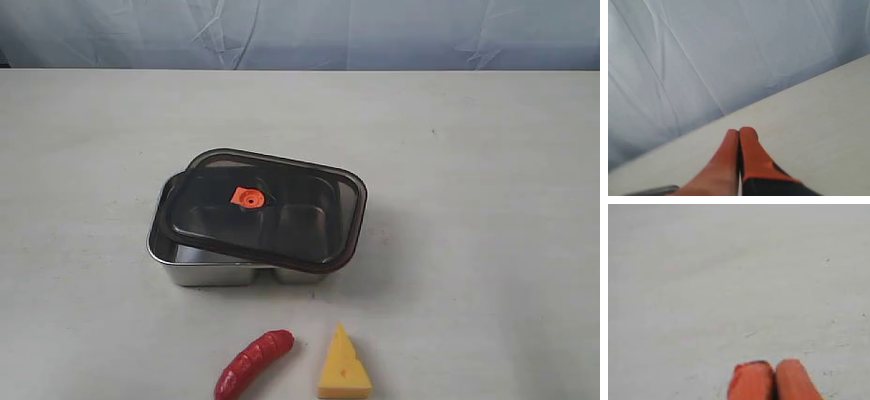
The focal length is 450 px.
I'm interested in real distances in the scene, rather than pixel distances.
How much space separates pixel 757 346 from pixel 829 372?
0.215 feet

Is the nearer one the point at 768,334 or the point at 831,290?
the point at 768,334

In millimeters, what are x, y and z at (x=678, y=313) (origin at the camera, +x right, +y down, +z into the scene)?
(-56, 11, 430)

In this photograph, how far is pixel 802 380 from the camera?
0.342 ft

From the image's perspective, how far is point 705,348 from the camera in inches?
15.25

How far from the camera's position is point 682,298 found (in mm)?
448

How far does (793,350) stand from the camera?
0.371 m

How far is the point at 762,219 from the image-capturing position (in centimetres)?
56.1

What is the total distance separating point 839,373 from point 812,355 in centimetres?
2.9

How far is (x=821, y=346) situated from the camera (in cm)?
37.0

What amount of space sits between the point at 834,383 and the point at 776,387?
0.249m

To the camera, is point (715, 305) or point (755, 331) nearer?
point (755, 331)

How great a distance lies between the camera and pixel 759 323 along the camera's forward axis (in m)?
0.404

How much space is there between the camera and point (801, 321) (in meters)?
0.397

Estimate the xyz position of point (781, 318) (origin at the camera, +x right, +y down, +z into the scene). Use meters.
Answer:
(0.038, 0.014, 0.405)

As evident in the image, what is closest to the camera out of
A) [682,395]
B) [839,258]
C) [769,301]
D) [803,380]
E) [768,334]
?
[803,380]

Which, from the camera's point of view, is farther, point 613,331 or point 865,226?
point 865,226

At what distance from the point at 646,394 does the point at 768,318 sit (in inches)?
4.81

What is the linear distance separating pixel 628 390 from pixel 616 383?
0.045 ft

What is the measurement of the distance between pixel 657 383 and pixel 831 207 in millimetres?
326

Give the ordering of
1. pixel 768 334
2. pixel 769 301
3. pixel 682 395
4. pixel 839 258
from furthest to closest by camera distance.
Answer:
pixel 839 258 > pixel 769 301 > pixel 768 334 > pixel 682 395

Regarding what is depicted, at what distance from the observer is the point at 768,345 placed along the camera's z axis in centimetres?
37.9

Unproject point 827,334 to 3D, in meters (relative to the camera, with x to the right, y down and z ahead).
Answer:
(0.075, 0.027, 0.381)
